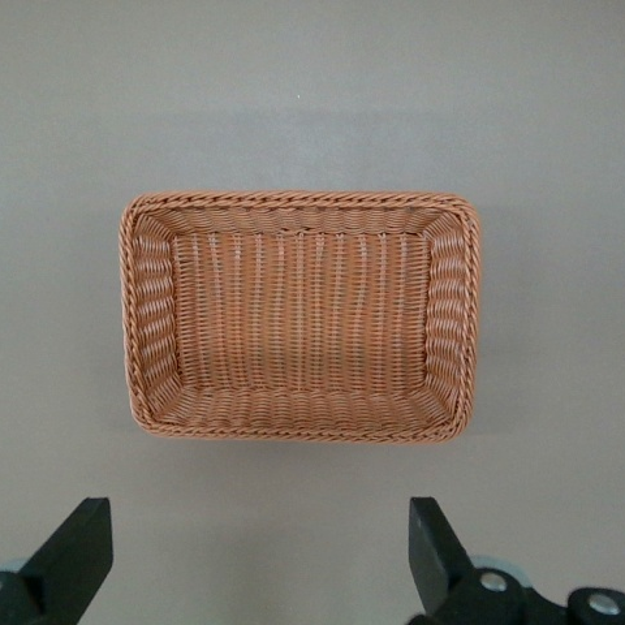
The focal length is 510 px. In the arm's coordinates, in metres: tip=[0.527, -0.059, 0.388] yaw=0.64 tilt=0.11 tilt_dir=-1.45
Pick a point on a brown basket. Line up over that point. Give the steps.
Brown basket: at (305, 315)
Spot straight below the gripper: (303, 308)
Error right in the picture ≈ 0.001 m
Error up in the picture ≈ -0.008 m
Picture right, in the arm's axes = (cos(yaw), sin(yaw)) = (cos(0.64), sin(0.64)) = (0.802, 0.597)
Picture up, in the arm's axes = (-sin(yaw), cos(yaw)) = (-0.597, 0.802)
Move = error right × picture right + error up × picture up = 0.001 × (0.802, 0.597) + (-0.008) × (-0.597, 0.802) = (0.006, -0.006) m
Goal = tip + move = (0.527, -0.059) + (0.006, -0.006) = (0.533, -0.065) m
Length of the move = √(0.006² + (-0.006)²) = 0.008 m
Lined up before moving (within 0.02 m)? 0.008 < 0.02, so yes
